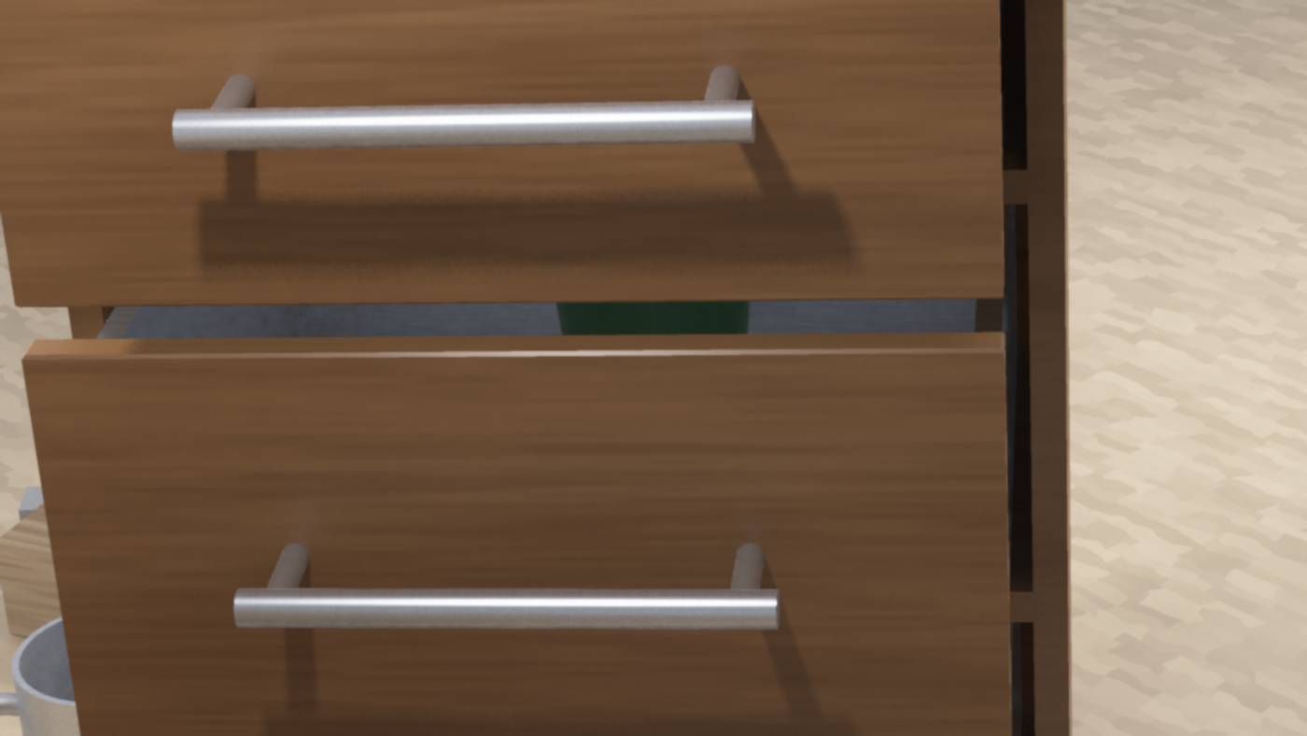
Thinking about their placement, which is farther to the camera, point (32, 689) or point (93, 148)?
point (32, 689)

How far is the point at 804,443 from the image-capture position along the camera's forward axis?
933mm

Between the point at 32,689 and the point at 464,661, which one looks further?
the point at 32,689

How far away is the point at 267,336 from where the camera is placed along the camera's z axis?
47.02 inches

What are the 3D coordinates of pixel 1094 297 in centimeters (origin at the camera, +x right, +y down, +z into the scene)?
(25.4, -4.1, 194.5)

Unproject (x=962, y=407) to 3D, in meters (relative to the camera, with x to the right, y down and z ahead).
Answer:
(0.085, 0.011, 0.923)

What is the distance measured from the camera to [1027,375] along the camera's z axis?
3.908 ft

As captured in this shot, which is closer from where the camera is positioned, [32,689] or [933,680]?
[933,680]

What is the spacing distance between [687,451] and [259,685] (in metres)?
0.15

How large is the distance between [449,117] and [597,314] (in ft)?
0.70

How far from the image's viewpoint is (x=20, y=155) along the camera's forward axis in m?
0.92

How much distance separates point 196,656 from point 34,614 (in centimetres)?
69.0

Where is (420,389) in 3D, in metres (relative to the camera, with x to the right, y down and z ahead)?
(-0.065, 0.006, 0.939)

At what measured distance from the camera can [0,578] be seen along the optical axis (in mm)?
1653

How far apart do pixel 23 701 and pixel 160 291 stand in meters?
0.55

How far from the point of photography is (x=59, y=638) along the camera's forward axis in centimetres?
149.5

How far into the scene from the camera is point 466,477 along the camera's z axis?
950mm

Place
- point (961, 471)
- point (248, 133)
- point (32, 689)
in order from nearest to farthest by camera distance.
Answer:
point (248, 133)
point (961, 471)
point (32, 689)

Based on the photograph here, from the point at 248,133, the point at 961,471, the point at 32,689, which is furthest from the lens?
the point at 32,689

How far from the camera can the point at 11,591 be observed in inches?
65.10

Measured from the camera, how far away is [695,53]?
0.89 m

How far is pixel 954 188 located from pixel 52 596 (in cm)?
84.9

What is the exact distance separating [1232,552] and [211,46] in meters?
0.88
